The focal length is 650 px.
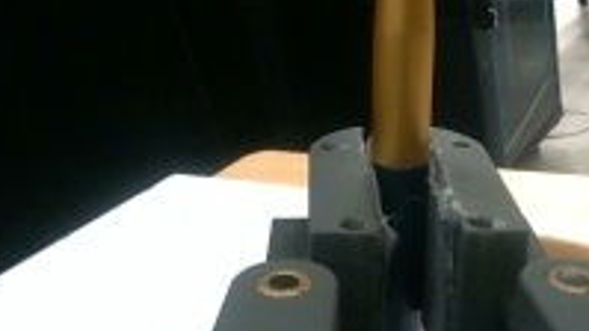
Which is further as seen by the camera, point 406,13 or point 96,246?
point 96,246

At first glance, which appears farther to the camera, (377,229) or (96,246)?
(96,246)

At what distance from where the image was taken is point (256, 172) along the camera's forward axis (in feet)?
2.069

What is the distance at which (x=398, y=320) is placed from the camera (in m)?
0.101

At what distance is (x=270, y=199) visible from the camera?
0.518m

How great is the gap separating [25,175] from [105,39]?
0.311m

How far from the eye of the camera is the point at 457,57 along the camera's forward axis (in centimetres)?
148.8

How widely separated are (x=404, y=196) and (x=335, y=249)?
2.2 cm

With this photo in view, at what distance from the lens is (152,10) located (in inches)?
54.66

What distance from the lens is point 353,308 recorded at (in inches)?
3.22

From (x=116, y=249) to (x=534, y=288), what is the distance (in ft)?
1.525

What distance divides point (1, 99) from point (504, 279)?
3.949 ft

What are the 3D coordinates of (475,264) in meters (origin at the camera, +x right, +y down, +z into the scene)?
(0.023, 0.012, 0.079)

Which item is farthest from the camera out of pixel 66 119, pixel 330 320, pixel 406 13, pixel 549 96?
pixel 549 96

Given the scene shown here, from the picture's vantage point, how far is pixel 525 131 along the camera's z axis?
1938 mm

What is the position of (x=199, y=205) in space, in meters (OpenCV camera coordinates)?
(-0.077, 0.034, 0.544)

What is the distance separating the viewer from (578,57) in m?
2.879

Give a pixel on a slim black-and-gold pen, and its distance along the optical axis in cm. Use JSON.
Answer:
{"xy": [404, 39], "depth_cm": 9.7}
